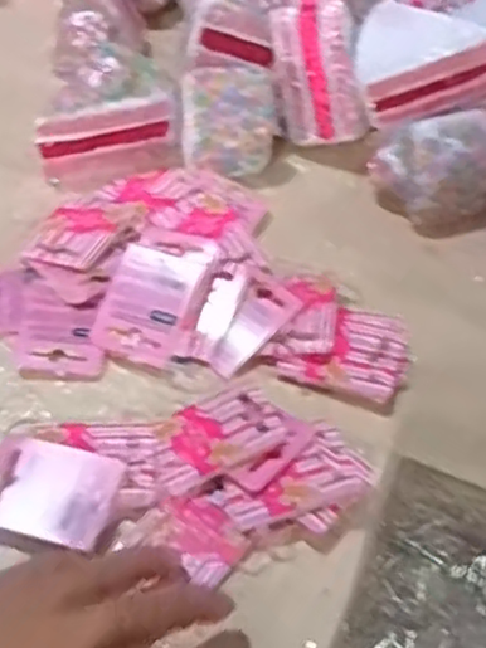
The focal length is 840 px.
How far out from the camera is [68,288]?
473 millimetres

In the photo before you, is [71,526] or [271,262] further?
[271,262]

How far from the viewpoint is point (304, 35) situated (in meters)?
0.53

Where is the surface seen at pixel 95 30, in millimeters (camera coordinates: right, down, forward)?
(-103, -205, 578)

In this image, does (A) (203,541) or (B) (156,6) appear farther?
(B) (156,6)

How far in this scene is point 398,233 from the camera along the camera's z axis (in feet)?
1.76

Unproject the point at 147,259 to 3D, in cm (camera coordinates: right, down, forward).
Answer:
(-5.3, -3.6, 46.9)

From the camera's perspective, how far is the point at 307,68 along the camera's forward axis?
53.5 cm

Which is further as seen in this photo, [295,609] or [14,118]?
[14,118]

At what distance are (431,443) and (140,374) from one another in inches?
6.21

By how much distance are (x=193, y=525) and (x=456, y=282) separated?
9.14 inches

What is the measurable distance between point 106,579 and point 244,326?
174 millimetres

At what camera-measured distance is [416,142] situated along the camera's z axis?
0.51 metres

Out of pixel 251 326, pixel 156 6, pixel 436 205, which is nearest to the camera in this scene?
pixel 251 326

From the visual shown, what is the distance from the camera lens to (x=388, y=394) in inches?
17.42

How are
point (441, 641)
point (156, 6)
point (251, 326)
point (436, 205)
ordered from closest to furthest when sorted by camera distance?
point (441, 641), point (251, 326), point (436, 205), point (156, 6)

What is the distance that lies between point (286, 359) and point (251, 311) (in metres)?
0.04

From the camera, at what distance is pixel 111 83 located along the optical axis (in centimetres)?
51.3

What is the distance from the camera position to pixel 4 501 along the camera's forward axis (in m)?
0.39

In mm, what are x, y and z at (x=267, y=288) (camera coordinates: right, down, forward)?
(14, -20, 478)

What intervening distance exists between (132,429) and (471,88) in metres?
0.30

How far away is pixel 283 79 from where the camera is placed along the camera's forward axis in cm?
54.8

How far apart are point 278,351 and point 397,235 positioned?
13.5cm
